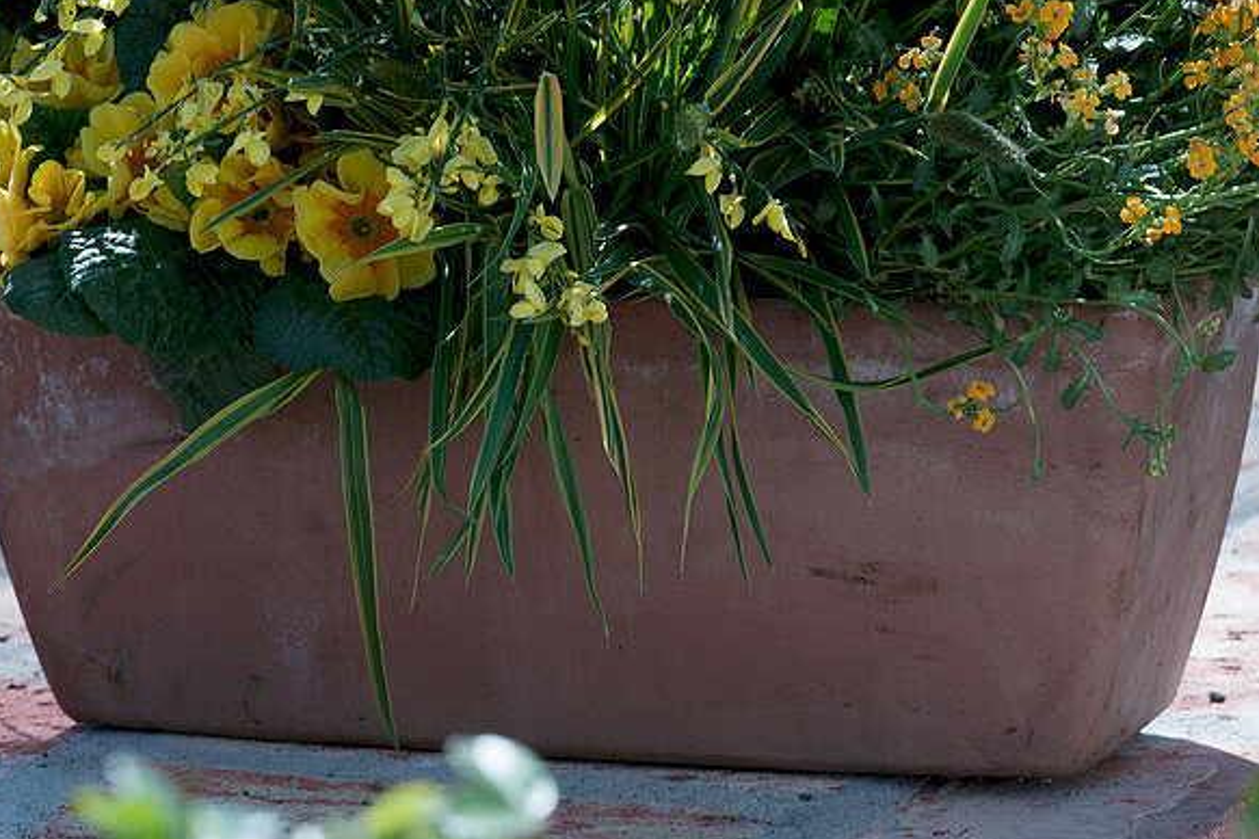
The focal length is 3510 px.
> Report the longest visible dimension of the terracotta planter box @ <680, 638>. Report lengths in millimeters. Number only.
458
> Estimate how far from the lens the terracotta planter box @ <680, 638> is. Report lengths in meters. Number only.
1.34
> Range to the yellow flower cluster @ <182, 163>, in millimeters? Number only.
1279
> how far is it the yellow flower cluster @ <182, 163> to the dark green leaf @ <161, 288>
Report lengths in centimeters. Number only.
5
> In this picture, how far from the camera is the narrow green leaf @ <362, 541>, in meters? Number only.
1.30
